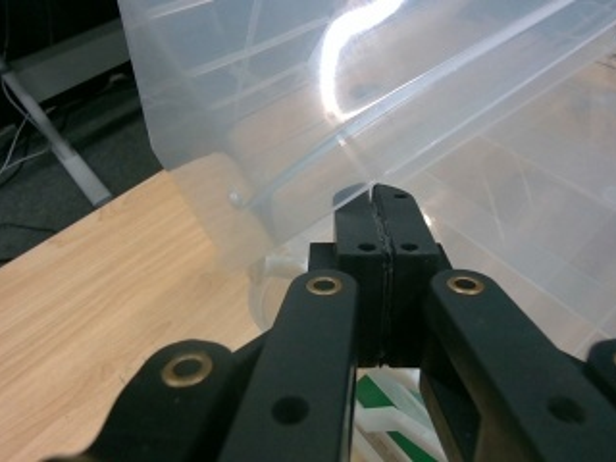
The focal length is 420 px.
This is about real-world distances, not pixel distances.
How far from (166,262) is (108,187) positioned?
4.221ft

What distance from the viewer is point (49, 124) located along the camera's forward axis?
1.562 meters

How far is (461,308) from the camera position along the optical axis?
0.069 meters

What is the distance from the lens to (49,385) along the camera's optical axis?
0.334 metres

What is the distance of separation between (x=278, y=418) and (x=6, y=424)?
0.361 m

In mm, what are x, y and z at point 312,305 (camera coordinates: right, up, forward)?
(1, -13, 73)

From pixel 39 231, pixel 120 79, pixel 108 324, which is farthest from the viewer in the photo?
pixel 120 79

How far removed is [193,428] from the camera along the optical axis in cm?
5.2

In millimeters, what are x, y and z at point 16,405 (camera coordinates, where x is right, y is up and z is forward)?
(-217, -130, 328)

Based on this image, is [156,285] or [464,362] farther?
[156,285]

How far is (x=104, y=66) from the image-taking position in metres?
1.666

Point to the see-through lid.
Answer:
(359,87)

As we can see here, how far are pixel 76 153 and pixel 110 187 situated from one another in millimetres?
246

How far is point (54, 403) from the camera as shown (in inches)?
12.77

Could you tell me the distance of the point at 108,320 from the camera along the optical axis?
1.206 ft

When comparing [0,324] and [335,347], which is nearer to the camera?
[335,347]

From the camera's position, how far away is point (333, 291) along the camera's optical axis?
3.04 inches
